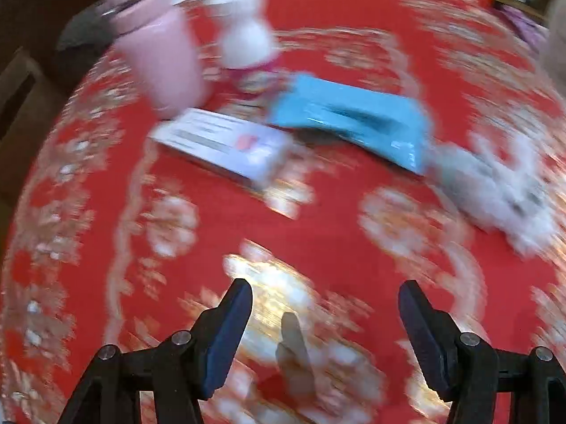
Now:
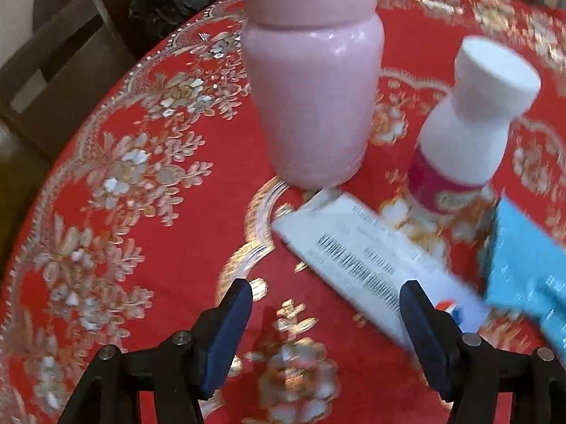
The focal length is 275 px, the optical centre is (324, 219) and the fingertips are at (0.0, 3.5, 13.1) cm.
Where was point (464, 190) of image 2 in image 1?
[250, 73]
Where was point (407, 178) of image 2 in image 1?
[235, 90]
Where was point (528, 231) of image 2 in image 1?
[326, 85]
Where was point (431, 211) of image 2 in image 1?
[250, 100]
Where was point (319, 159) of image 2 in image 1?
[172, 95]
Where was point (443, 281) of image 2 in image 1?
[247, 126]
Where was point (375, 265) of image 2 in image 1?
[206, 134]
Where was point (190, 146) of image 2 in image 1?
[112, 126]
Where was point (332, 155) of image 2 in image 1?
[180, 91]
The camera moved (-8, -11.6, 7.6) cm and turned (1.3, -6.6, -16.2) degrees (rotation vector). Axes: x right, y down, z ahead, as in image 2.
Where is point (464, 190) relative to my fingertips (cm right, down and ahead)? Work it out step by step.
Same point in image 1: (250, 73)
Lens distortion: too large to triangulate
Depth ≈ 14.1 cm
Right of the camera ≈ 8.0 cm
Down from the camera ≈ -1.7 cm
From the fingertips = (right, down, depth) - fingertips = (8.0, -1.7, 14.1) - (0.0, 3.5, 13.1) = (8.0, -5.2, 1.0) cm
Between the fingers? no
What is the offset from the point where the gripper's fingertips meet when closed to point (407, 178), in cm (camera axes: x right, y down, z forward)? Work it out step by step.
Same point in image 1: (235, 90)
Lens distortion: too large to triangulate
Depth ≈ 17.8 cm
Right of the camera ≈ 5.6 cm
Down from the camera ≈ -2.8 cm
From the fingertips = (right, down, depth) - fingertips = (5.6, -2.8, 17.8) - (0.0, 3.5, 13.1) = (5.6, -6.3, 4.7) cm
Between the fingers? no
